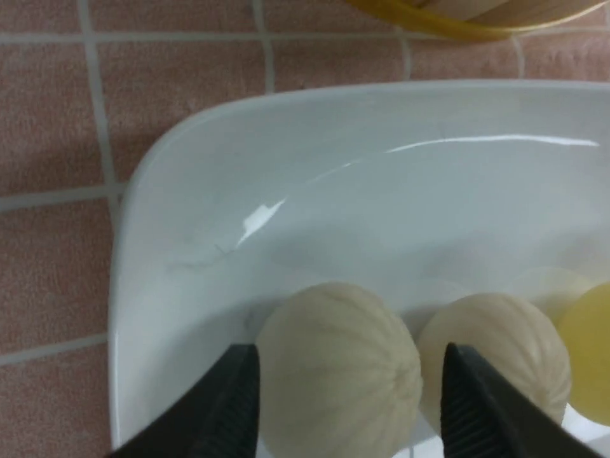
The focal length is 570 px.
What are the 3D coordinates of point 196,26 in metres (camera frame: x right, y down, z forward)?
(-0.030, -0.057, 0.163)

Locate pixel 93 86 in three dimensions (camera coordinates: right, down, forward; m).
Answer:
(-0.055, -0.037, 0.153)

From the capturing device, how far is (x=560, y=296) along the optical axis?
8.59 inches

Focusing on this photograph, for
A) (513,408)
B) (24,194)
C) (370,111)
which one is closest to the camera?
(513,408)

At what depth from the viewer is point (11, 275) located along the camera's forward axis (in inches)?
5.83

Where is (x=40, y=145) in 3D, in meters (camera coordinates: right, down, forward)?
(-0.066, -0.021, 0.149)

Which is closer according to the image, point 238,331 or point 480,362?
point 480,362

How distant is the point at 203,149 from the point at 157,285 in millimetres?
39

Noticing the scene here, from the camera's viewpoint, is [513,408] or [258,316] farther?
[258,316]

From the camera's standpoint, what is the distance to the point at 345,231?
18.1cm

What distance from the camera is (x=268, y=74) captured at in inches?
6.75

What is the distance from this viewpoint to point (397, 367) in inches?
5.70

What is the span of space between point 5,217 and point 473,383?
0.118 meters

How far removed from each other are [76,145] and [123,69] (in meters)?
0.024

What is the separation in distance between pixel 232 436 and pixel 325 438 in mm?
47

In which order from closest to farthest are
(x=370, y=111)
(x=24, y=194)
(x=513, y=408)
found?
(x=513, y=408)
(x=24, y=194)
(x=370, y=111)

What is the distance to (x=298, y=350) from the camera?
5.65 inches

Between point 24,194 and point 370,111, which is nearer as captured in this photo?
point 24,194

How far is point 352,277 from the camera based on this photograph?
0.599 feet

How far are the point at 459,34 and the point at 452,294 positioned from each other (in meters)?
0.088

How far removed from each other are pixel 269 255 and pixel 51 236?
58 millimetres

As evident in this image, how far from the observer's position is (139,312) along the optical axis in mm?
157

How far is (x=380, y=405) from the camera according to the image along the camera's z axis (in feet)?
0.465
